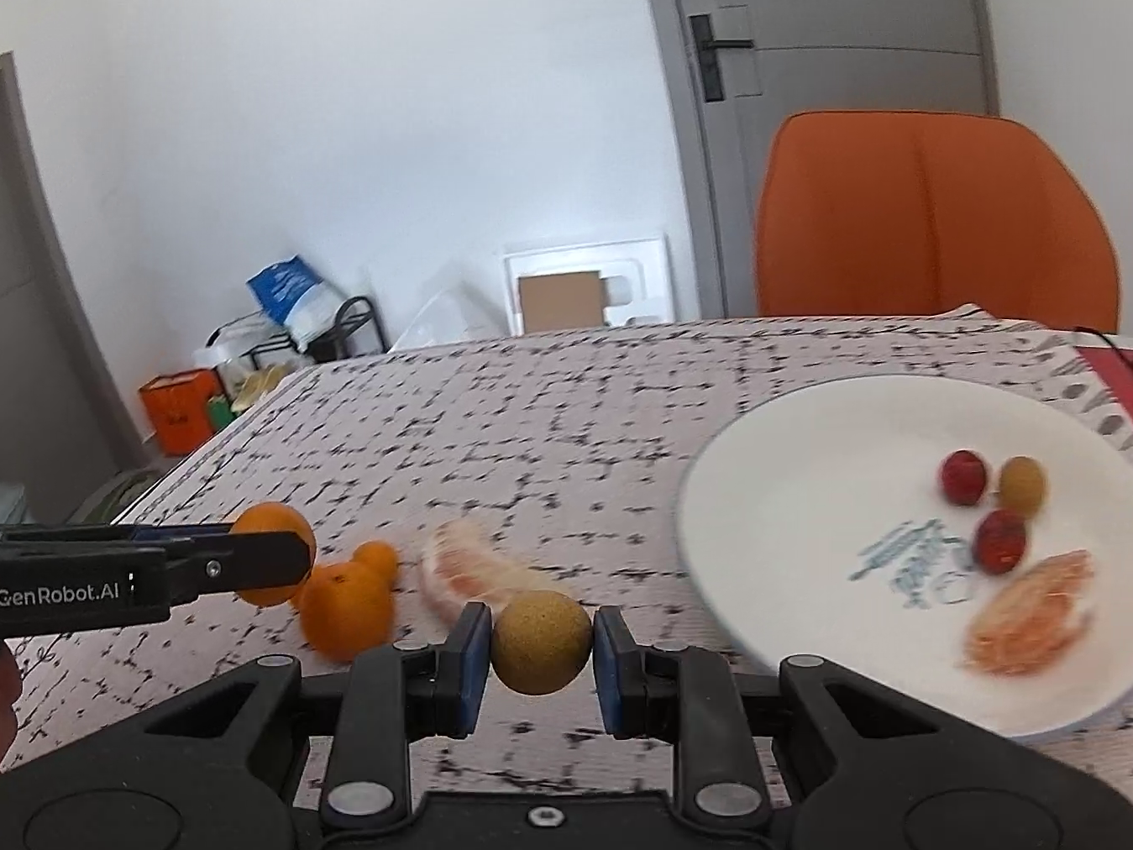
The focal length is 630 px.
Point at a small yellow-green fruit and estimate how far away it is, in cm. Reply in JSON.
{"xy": [539, 642], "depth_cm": 11.6}
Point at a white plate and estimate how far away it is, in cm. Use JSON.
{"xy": [782, 506], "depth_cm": 25.5}
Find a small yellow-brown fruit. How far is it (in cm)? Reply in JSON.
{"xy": [1020, 476], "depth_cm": 21.0}
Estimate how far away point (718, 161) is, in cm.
143.3
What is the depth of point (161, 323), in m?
2.233
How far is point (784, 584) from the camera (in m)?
0.225
